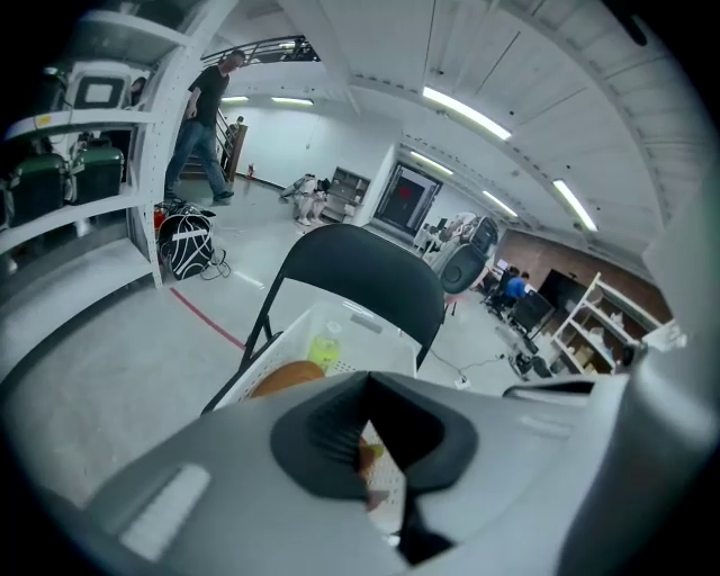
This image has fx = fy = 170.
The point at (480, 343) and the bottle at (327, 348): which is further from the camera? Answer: point at (480, 343)
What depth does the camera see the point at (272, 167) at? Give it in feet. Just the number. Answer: 11.7
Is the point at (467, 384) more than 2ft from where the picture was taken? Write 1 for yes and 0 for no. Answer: 1
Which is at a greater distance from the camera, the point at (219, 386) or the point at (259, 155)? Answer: point at (259, 155)
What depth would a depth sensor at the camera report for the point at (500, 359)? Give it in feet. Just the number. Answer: 5.8
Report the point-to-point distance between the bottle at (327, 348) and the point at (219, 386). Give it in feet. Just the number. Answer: 2.3
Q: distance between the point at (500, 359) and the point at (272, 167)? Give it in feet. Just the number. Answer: 20.0
